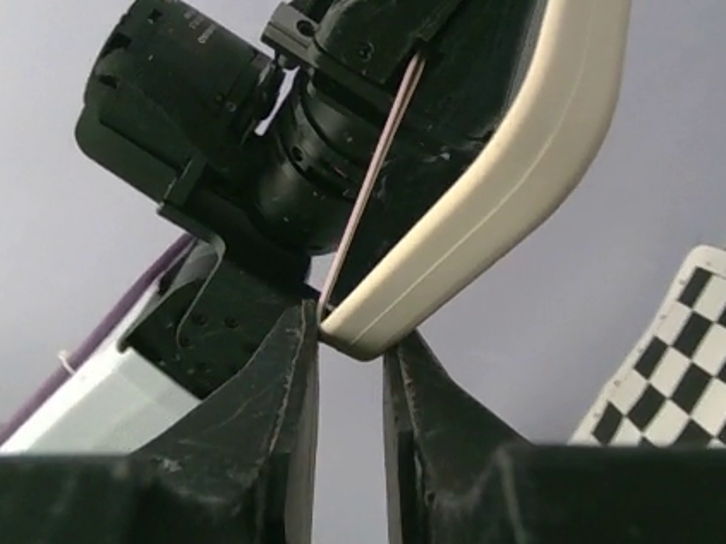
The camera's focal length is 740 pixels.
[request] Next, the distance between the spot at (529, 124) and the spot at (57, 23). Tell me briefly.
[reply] Best guess: 66.0 centimetres.
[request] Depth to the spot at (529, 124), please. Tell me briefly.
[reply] Approximately 8.7 centimetres.
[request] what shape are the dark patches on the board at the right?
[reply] They're squares, laid out in a checker pattern.
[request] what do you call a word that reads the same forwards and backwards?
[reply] It's called a palindrome.
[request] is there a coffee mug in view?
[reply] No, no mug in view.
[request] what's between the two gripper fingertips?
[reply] The narrow end of a cream-coloured curved piece is between the fingertips.
